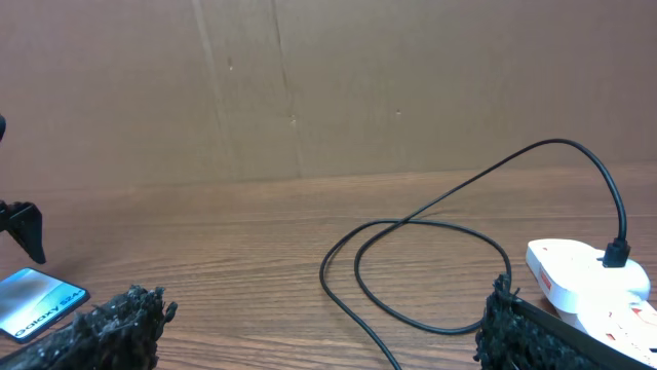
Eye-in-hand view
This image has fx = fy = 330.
Along the camera's viewing axis, the spot at pixel (402, 159) is 0.617 m out.
The estimated depth of the spot at pixel (237, 191) from the camera is 0.647 m.
The z-distance from the camera to the spot at pixel (389, 137) is 0.604 m.
With the spot at pixel (569, 71) set to zero depth, the spot at pixel (169, 117) sits at 0.155 m.
The depth of the spot at pixel (574, 270) is 0.281 m.
